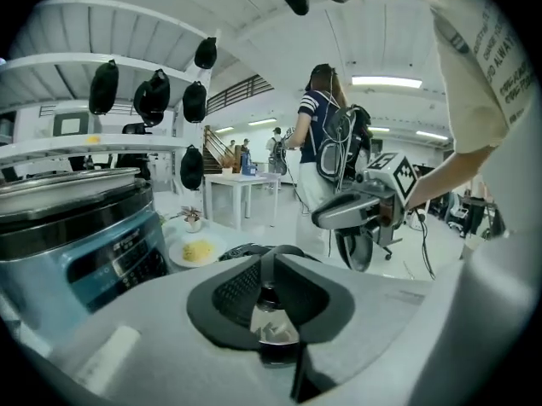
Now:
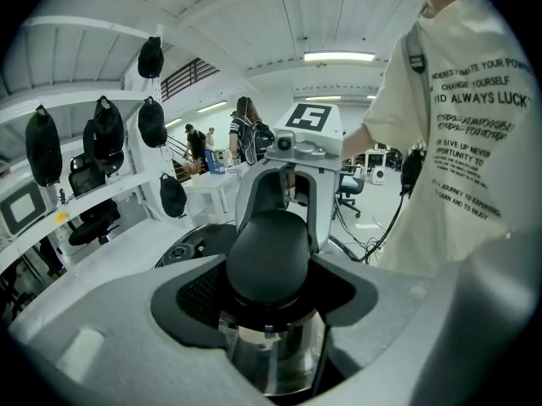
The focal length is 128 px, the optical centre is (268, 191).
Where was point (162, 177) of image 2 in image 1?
[189, 147]
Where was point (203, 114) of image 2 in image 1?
[253, 128]
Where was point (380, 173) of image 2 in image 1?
[421, 216]
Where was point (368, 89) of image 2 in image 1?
[417, 124]
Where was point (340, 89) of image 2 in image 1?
[389, 122]
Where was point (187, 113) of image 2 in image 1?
[239, 123]
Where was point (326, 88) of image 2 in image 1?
[375, 119]
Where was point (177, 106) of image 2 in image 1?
[231, 115]
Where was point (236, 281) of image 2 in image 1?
on the gripper
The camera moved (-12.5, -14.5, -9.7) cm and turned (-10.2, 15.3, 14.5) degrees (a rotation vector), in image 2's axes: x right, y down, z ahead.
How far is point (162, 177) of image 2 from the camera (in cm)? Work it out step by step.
Match in image 1: (189, 147)
Lens distortion: too large to triangulate
Depth by eye ≈ 57.9 cm
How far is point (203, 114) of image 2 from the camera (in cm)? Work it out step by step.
Match in image 1: (253, 128)
Lens distortion: too large to triangulate
Depth by eye ≈ 414.2 cm
